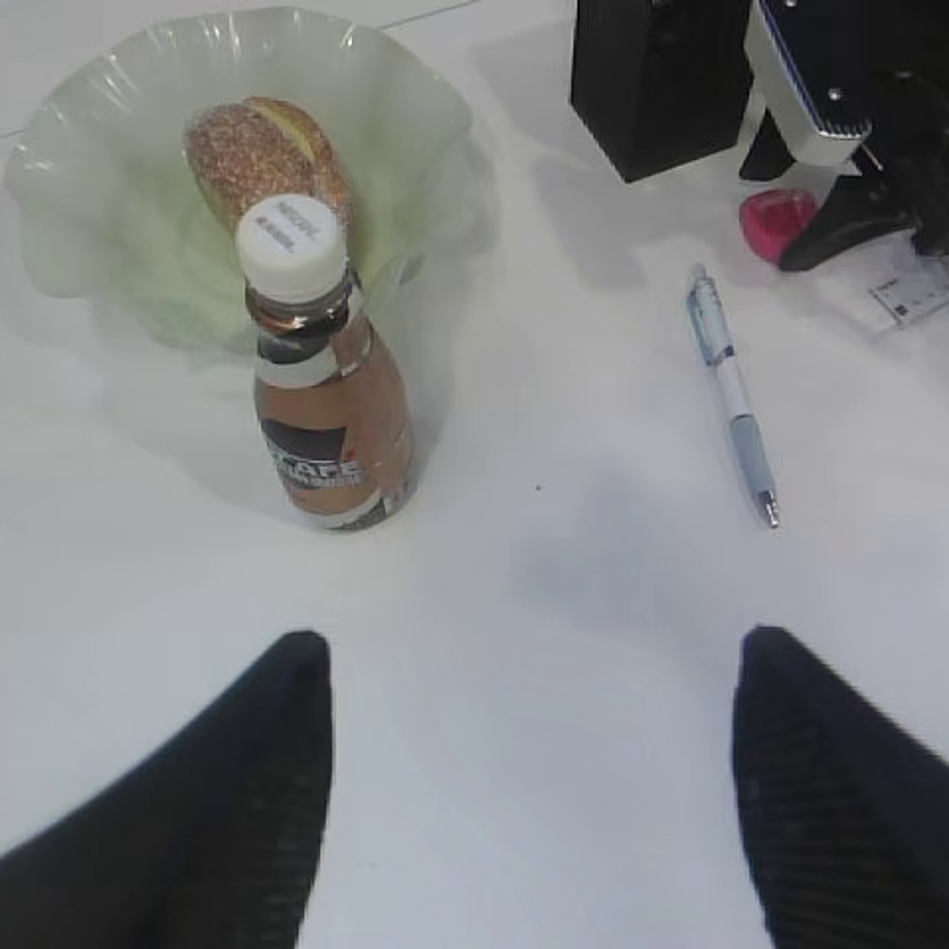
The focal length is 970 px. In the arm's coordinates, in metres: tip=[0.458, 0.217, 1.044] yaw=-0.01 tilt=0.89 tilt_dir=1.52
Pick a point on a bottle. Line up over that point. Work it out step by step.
Bottle: at (331, 406)
Going straight down, the gripper lands at: (490, 903)
Offset right in the image ≈ -0.062 m
Offset up in the image ≈ 0.151 m
Image right, in the arm's axes = (cos(yaw), sin(yaw)) = (cos(-0.01), sin(-0.01)) = (1.000, -0.010)
Image up, in the arm's axes = (-sin(yaw), cos(yaw)) = (0.010, 1.000)
Move = offset right × image right + offset up × image up = -0.062 × (1.000, -0.010) + 0.151 × (0.010, 1.000) = (-0.060, 0.152) m
Goal = tip + move = (0.458, 0.217) + (-0.060, 0.152) = (0.398, 0.369) m
Length of the move = √((-0.060)² + 0.152²) = 0.163 m
Already lined up (within 0.02 m)? 0.163 ≥ 0.02, so no
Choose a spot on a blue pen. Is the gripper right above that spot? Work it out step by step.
Blue pen: at (704, 311)
Going straight down, the gripper lands at: (490, 903)
Offset right in the image ≈ 0.100 m
Offset up in the image ≈ 0.264 m
Image right, in the arm's axes = (cos(yaw), sin(yaw)) = (cos(-0.01), sin(-0.01)) = (1.000, -0.010)
Image up, in the arm's axes = (-sin(yaw), cos(yaw)) = (0.010, 1.000)
Move = offset right × image right + offset up × image up = 0.100 × (1.000, -0.010) + 0.264 × (0.010, 1.000) = (0.103, 0.263) m
Goal = tip + move = (0.458, 0.217) + (0.103, 0.263) = (0.561, 0.480) m
Length of the move = √(0.103² + 0.263²) = 0.282 m
Lined up (within 0.02 m)? 0.282 ≥ 0.02, so no
